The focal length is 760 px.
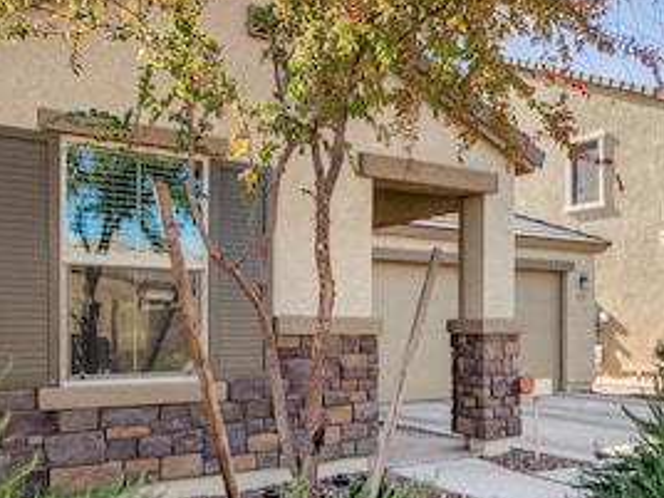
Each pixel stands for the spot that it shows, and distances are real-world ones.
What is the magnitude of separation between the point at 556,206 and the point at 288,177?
489 inches

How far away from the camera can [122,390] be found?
5.53 meters

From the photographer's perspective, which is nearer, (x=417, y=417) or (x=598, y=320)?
(x=417, y=417)

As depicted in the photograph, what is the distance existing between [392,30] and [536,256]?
10716mm

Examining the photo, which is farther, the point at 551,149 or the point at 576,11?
the point at 551,149

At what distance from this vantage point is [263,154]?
3455mm

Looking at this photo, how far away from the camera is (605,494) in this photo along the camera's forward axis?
4.29 metres

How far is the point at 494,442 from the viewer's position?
724cm

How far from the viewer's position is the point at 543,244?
13.5 m

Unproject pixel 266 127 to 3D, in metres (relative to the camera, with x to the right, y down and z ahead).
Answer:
(-0.27, -0.52, 3.51)

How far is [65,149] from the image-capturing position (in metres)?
5.63

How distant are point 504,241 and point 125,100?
147 inches

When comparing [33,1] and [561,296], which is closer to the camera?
[33,1]

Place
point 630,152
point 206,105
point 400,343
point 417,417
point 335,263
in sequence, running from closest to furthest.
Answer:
1. point 206,105
2. point 335,263
3. point 417,417
4. point 400,343
5. point 630,152

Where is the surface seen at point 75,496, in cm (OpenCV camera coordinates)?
(-97, 96, 308)

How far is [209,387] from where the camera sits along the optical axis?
308 centimetres

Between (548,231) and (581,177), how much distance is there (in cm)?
365

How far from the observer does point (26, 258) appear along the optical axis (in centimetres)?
544

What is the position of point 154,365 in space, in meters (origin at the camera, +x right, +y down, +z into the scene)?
(-1.25, 0.86, 5.79)

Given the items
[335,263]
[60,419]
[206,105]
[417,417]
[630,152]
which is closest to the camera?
[206,105]

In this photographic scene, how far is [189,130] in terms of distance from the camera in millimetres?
3375

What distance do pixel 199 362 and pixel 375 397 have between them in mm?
3670

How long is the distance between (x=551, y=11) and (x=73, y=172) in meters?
3.53
